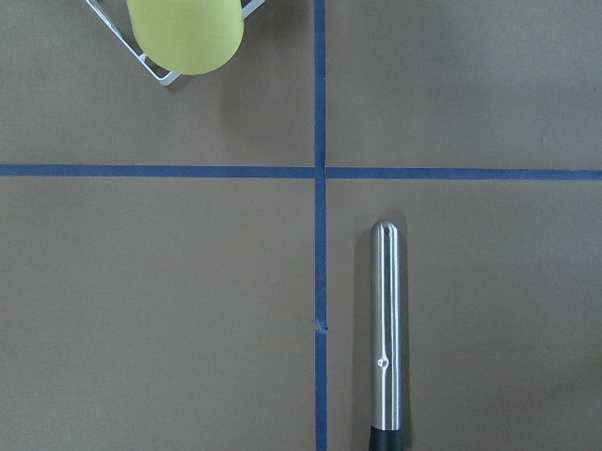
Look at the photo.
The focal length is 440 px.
<question>How far from the camera would you say point (565,401) is? Tell me briefly.</question>
<answer>About 39.4cm.</answer>
<question>Let me know whether point (484,40) is farther from the camera than 50cm. Answer yes or no.</question>
<answer>no</answer>
<question>In this image, is point (261,246) over 92cm away from the camera? Answer yes or no.</question>
<answer>no</answer>
<question>distance camera point (150,433)
Answer in a sentence.</question>
<answer>I'd estimate 36.8cm.</answer>
<question>Is it more than 60cm from the camera to point (95,192)? Answer yes or no.</question>
<answer>no</answer>
<question>Please tell me the depth of point (574,193) as seen from the camera. Tell me briefly.</question>
<answer>40.0cm from the camera.</answer>
